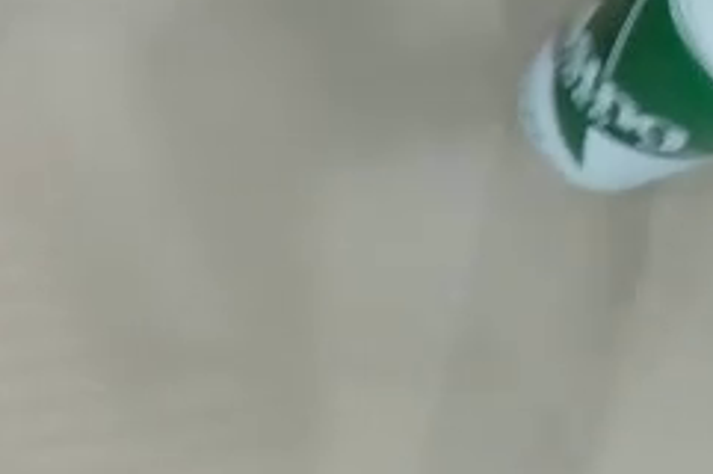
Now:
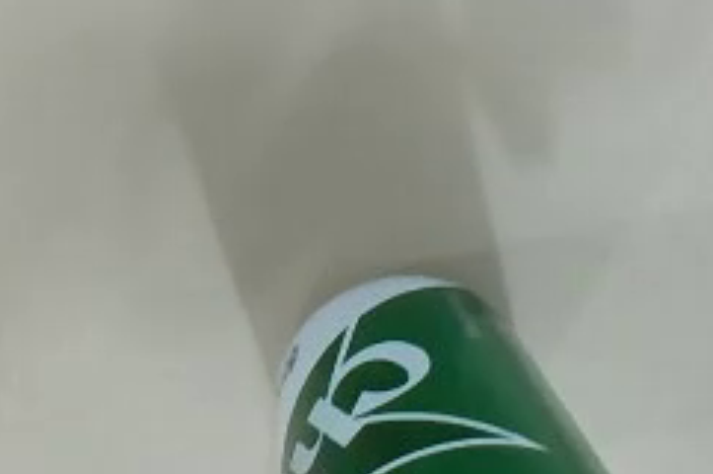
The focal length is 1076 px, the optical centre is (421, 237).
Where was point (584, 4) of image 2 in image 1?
out of view
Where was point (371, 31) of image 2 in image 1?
out of view
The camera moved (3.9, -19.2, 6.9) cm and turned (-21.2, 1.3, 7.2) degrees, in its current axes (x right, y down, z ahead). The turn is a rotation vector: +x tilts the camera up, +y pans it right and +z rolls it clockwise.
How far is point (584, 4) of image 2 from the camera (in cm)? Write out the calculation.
Same point in image 1: out of view, so can't triangulate
Depth by eye ≈ 20.3 cm
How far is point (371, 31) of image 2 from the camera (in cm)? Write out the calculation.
Same point in image 1: out of view, so can't triangulate
Depth by eye ≈ 19.9 cm
